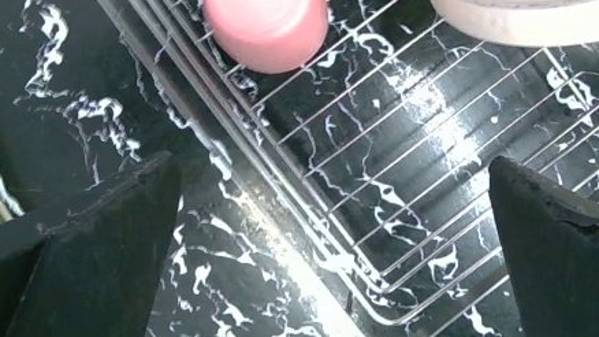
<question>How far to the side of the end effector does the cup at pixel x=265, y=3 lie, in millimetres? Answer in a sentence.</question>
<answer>Compared with the fingertips, the cup at pixel x=265, y=3 sits off to the side by 37 mm to the left.</answer>
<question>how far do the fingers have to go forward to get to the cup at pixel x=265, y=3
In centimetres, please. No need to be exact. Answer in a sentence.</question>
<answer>Along where the gripper points, the separation between its tips and the cup at pixel x=265, y=3 is 12 cm.</answer>
